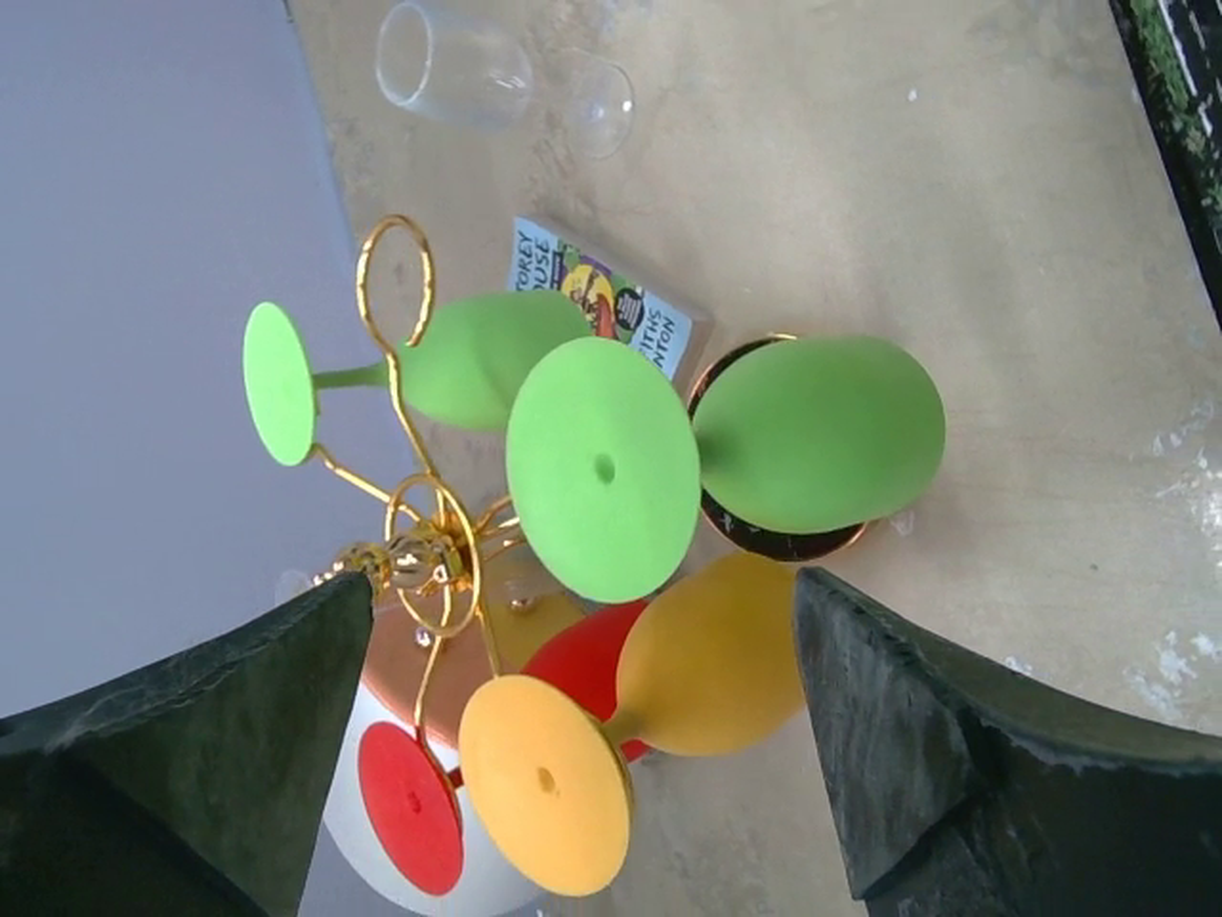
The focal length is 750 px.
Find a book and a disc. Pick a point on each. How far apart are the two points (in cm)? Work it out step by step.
Book: at (625, 310), depth ≈ 56.4 cm
Disc: at (548, 788), depth ≈ 25.1 cm
Offset in the image plane ≈ 22.8 cm
Depth offset = 56.4 - 25.1 = 31.3 cm
Straight-line distance = √(offset in the image plane² + depth offset²) = √(22.8² + 31.3²) = 38.7 cm
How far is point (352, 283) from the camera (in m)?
0.866
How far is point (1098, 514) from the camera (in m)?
0.398
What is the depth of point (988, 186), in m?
0.409
